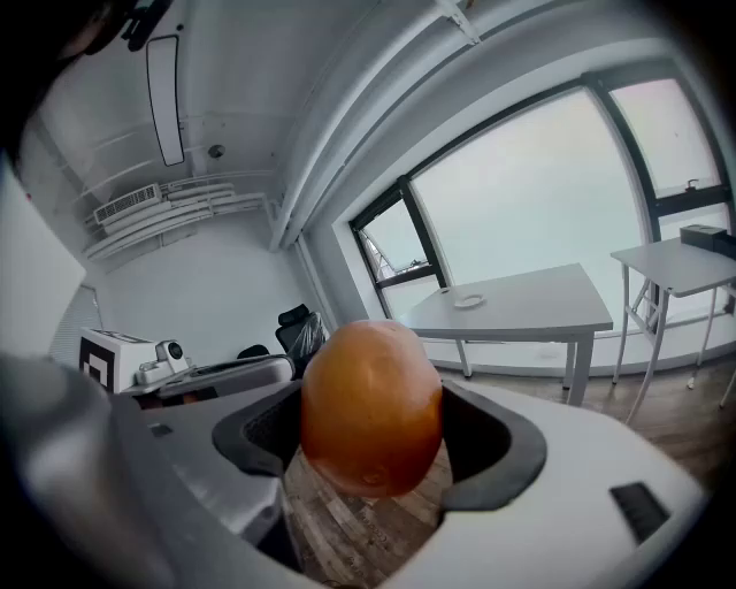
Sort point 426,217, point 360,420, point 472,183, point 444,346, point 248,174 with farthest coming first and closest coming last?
point 248,174
point 444,346
point 426,217
point 472,183
point 360,420

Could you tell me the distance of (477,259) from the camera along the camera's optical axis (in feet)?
4.159

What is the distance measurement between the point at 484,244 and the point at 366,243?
136.6 centimetres

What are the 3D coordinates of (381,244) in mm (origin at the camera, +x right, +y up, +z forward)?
(145, 599, 2088)

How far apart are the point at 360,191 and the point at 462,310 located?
4.440ft

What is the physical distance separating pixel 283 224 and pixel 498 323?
2147mm

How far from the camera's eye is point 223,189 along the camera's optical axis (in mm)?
1764

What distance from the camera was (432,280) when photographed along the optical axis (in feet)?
5.315

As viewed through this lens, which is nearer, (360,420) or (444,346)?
(360,420)

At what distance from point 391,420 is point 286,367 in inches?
3.69

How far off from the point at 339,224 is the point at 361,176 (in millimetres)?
734

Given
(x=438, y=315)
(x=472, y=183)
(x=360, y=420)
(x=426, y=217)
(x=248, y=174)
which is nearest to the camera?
(x=360, y=420)

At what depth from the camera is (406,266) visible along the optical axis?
77.19 inches

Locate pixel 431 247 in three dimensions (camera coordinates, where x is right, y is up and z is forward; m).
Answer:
(0.548, 0.397, 1.452)

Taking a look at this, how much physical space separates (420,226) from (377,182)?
0.533 m

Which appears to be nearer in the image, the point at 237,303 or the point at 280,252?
the point at 237,303

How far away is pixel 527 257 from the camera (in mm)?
973

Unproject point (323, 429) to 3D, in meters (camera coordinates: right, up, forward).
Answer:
(-0.022, -0.067, 0.071)

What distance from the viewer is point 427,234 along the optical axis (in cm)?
143.6

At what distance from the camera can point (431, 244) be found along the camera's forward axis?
144.1cm

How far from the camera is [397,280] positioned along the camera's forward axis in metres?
1.915

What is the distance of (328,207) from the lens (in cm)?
190.2

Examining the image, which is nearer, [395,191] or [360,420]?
[360,420]
